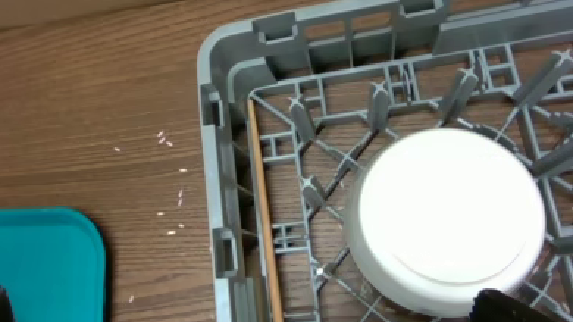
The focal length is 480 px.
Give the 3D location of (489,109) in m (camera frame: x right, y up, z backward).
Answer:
(0.153, 0.040, -0.377)

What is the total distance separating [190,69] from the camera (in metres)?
0.428

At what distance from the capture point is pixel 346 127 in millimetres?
387

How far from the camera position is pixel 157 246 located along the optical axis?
15.53 inches

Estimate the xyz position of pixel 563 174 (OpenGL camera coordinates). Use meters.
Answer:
(0.195, -0.009, -0.357)

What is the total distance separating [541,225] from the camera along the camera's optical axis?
26.9 cm

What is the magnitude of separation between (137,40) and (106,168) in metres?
0.127

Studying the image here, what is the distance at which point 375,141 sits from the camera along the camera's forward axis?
15.00 inches

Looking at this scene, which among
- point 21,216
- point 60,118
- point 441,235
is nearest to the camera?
point 441,235

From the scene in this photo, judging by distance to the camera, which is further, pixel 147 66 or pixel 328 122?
pixel 147 66

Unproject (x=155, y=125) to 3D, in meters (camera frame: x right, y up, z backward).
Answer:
(-0.119, 0.032, -0.421)

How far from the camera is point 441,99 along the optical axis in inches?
14.60

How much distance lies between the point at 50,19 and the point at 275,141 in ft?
0.909

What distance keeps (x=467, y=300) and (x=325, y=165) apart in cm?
15.0

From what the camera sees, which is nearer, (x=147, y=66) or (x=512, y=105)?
(x=512, y=105)

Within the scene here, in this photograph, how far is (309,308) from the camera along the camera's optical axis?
358 millimetres

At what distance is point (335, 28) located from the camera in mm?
327

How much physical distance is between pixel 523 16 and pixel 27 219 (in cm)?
42.7

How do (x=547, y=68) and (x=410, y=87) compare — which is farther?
(x=410, y=87)

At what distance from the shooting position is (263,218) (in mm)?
369

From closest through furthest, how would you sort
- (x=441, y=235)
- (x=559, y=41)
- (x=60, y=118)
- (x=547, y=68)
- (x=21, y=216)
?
(x=441, y=235) < (x=547, y=68) < (x=559, y=41) < (x=21, y=216) < (x=60, y=118)

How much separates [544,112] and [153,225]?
1.025 feet

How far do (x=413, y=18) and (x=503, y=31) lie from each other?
7.4 cm
